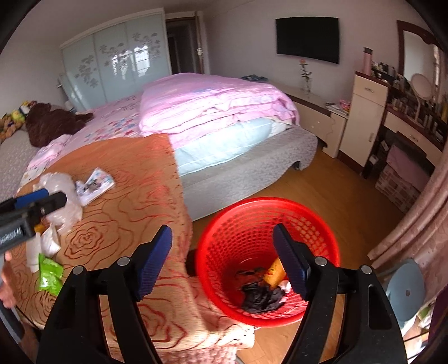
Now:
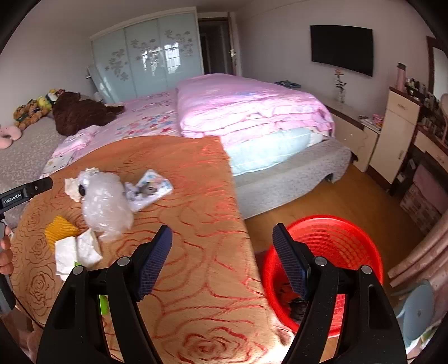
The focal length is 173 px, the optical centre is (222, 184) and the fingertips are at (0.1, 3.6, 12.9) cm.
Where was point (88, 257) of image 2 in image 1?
[49, 249]
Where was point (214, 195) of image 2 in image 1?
[148, 185]
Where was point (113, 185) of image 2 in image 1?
[65, 183]
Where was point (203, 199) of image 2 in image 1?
[139, 189]
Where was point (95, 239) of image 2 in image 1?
[54, 232]
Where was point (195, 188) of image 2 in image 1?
[134, 181]
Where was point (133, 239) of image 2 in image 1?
[82, 230]
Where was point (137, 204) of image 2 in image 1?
[85, 198]
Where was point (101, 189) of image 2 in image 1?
[55, 187]
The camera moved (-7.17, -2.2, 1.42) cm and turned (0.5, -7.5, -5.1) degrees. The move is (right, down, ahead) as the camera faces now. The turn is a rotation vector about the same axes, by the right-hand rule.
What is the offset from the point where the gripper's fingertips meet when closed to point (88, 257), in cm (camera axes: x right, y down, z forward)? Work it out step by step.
Same point in image 1: (49, 249)
Lens distortion: large, but it has little effect on this depth
Without the rotation = (49, 249) rotated by (-0.5, 7.5, 5.1) degrees = (84, 230)
Shift in y = 230 − 257 = -27 px
Pixels from centre = 230 − 184 = 46 px
Depth = (focal length × move down − pixels from centre × move ahead) ÷ shift = (173 × (-2.2) − 46 × 1.42) ÷ (-27) = (-380.6 − 65.32) ÷ (-27) = -445.92 ÷ (-27) = 16.5 cm
Right of the camera ≈ -18.3 cm
Down from the camera ≈ 10.0 cm
Offset = (right, down, depth) − fingertips = (-18.3, 10.0, 16.5) − (0.1, 3.6, 12.9) = (-18.4, 6.4, 3.6) cm
Would the fingertips close on that exact spot? no
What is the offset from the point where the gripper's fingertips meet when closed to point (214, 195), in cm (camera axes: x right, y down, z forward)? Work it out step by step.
Same point in image 1: (148, 185)
Lens distortion: too large to triangulate
Depth ≈ 26.1 cm
Right of the camera = (x − centre x) × depth ÷ focal length = (214 − 222) × 26.1 ÷ 173 = -1.2 cm
Down from the camera = (y − centre y) × depth ÷ focal length = (195 − 184) × 26.1 ÷ 173 = 1.7 cm
Offset = (right, down, depth) − fingertips = (-1.2, 1.7, 26.1) − (0.1, 3.6, 12.9) = (-1.3, -1.9, 13.2) cm
Would the fingertips close on that exact spot? no
